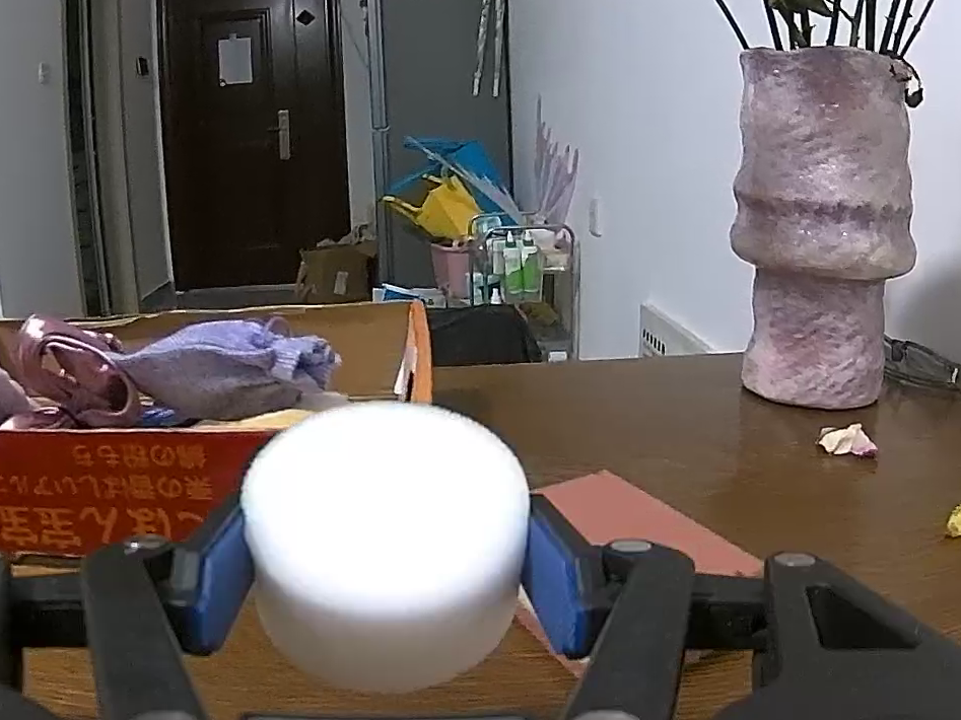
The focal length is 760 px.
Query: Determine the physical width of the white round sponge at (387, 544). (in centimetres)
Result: 4.6 cm wide.
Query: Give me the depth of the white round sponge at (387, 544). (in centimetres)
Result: Roughly 11.8 cm.
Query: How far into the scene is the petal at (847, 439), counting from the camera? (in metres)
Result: Roughly 0.377 m.
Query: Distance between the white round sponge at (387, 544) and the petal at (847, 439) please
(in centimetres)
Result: They're about 37.2 cm apart.
